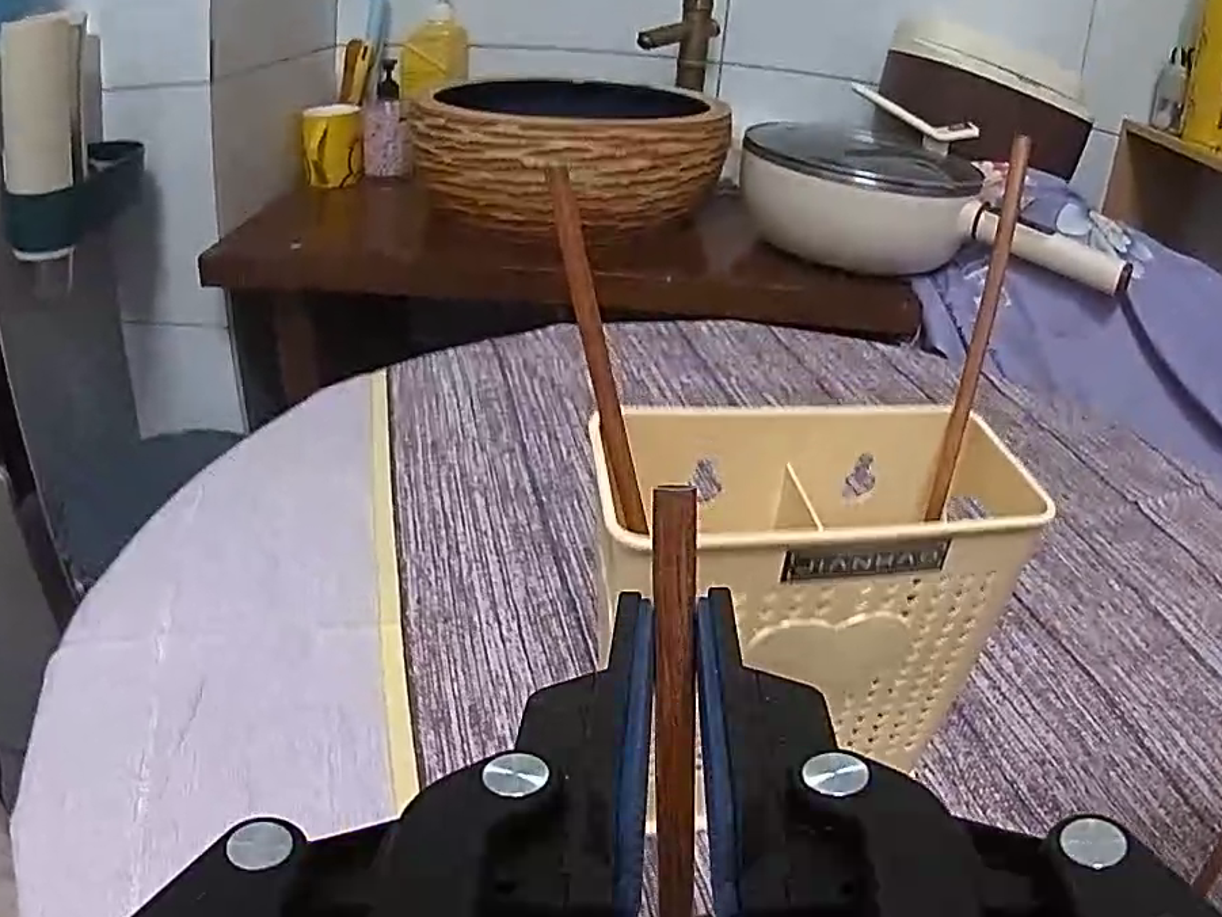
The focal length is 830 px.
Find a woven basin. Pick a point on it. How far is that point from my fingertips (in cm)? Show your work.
Where the fingertips would meet: pixel (677, 616), depth: about 13.1 cm
Woven basin: pixel (638, 151), depth: about 82.1 cm
Forward = object depth - fingertip depth = 82.1 - 13.1 = 69.0 cm
Right of the fingertips: about -4.1 cm
Down from the fingertips: about -28.8 cm
Straight-line distance = sqrt(forward^2 + right^2 + down^2) = sqrt(69.0^2 + (-4.1)^2 + (-28.8)^2) = 74.9 cm
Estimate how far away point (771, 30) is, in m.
1.143
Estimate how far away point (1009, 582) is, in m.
0.254
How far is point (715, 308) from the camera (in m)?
0.846
